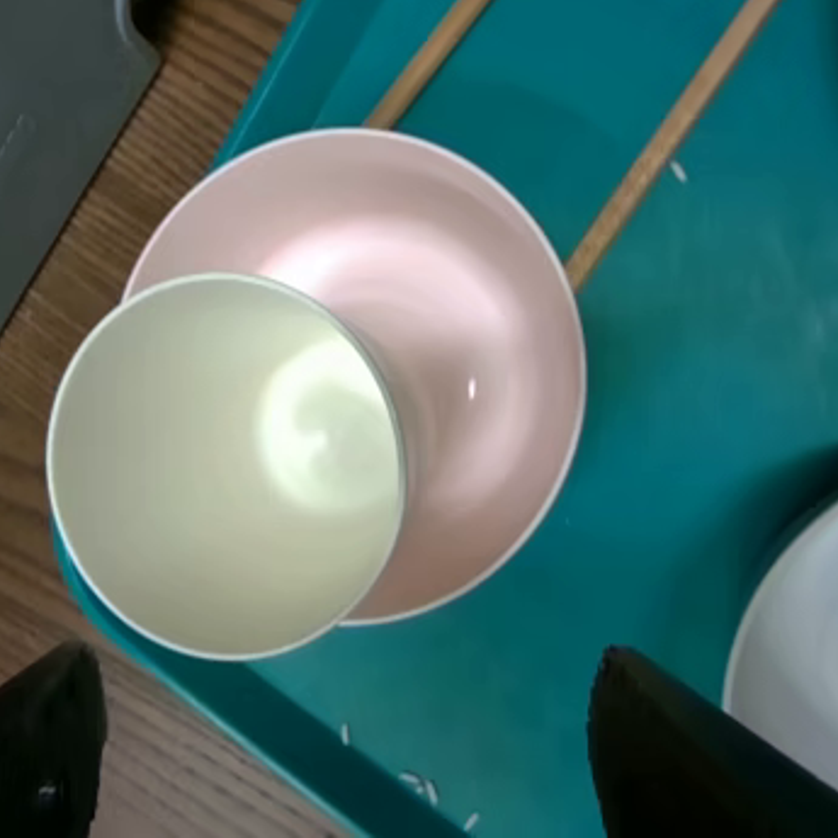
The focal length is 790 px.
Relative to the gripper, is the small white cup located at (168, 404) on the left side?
yes
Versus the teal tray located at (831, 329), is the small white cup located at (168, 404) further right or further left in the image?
left
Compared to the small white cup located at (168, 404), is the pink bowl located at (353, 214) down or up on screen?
up
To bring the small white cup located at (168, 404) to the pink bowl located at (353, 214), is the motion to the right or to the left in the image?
right
